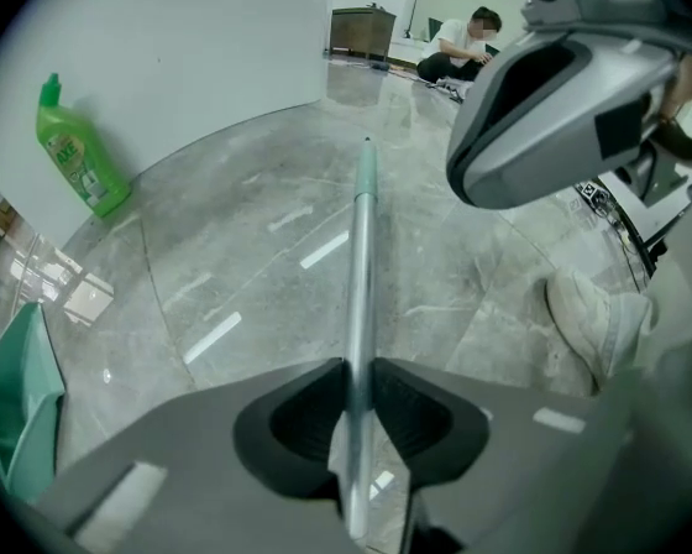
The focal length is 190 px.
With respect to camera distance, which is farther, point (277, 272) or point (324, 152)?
point (324, 152)

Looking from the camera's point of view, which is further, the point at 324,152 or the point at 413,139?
the point at 413,139

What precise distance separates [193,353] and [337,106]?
0.556 m

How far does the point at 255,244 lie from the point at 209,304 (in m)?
0.070

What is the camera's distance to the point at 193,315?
136 millimetres

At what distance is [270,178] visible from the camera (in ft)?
0.715

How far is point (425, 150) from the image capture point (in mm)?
301

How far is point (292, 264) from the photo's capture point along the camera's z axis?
6.58 inches

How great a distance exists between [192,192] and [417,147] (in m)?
0.384

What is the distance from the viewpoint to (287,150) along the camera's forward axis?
25.2 centimetres

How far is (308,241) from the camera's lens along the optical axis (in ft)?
0.589

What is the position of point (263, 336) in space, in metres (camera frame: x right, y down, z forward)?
(-0.064, 0.047, 0.136)

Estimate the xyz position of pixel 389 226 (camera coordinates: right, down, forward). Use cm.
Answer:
(5.0, -5.8, 20.6)

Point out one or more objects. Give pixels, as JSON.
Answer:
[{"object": "handle", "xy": [365, 251]}, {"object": "person", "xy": [465, 41]}]

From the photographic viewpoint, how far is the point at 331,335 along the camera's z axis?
14.4 cm

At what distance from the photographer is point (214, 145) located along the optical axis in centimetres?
25.7

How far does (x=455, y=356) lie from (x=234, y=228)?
0.836 ft

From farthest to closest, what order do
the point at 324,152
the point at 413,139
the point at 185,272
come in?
the point at 413,139 > the point at 324,152 > the point at 185,272
